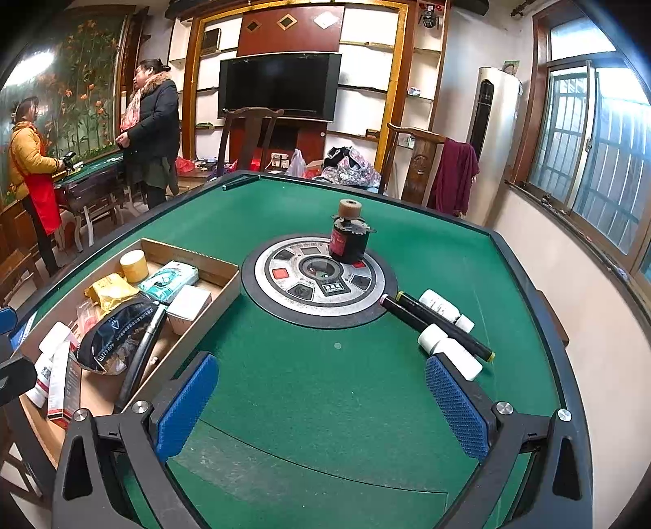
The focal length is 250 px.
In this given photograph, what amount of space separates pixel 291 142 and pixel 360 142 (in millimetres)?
658

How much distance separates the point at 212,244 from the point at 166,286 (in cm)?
15.2

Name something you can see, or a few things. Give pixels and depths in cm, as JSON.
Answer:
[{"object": "round gray plate", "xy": [319, 280], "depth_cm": 35.2}]

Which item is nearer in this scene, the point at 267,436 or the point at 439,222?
the point at 267,436

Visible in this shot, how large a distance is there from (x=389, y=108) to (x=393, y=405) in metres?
2.226

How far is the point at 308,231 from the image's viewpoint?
1.537ft

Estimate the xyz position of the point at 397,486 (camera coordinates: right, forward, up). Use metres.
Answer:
(0.063, 0.147, -0.168)

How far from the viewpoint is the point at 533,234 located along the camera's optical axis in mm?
1151

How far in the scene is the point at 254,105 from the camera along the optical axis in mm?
1886

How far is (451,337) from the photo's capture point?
25.8 centimetres

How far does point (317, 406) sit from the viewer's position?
0.677ft

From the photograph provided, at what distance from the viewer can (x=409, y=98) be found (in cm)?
159.6

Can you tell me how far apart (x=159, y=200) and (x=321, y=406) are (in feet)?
5.430

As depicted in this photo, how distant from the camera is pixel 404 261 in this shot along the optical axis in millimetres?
425

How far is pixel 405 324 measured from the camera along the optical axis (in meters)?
0.302

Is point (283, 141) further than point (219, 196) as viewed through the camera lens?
Yes

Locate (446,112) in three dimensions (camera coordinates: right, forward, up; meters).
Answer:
(1.026, 1.515, 1.389)

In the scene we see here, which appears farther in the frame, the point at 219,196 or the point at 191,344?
the point at 219,196
